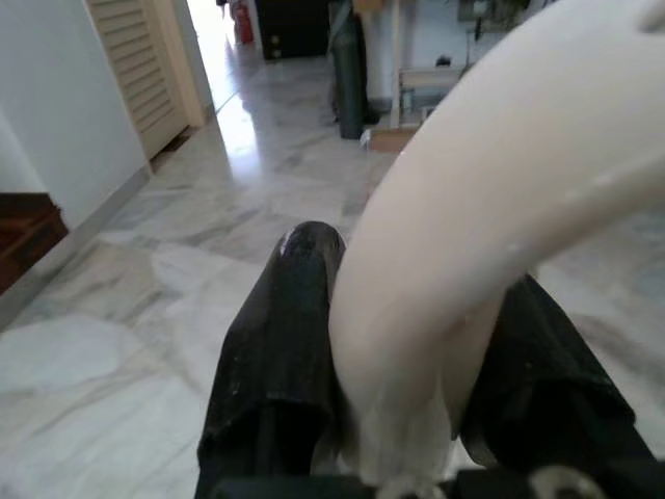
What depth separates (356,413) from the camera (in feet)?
0.20

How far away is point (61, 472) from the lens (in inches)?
33.49

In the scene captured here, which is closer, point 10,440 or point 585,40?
point 585,40

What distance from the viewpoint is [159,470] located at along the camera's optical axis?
0.84 metres

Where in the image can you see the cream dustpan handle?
[468, 261]

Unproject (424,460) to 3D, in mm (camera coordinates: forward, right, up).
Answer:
(68, 14, -35)

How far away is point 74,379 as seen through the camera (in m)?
1.02

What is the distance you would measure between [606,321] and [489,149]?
3.834ft

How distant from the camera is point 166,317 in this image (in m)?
1.17

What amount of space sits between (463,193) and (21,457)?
3.803 ft

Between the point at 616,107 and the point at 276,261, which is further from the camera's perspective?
the point at 276,261

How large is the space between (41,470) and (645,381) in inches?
49.82

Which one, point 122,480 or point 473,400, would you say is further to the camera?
point 122,480

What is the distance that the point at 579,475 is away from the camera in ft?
0.22

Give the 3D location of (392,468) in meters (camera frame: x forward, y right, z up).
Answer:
(0.067, 0.009, -0.036)

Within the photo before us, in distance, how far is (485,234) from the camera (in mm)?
60

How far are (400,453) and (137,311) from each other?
1286mm

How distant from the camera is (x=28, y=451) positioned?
2.921 ft
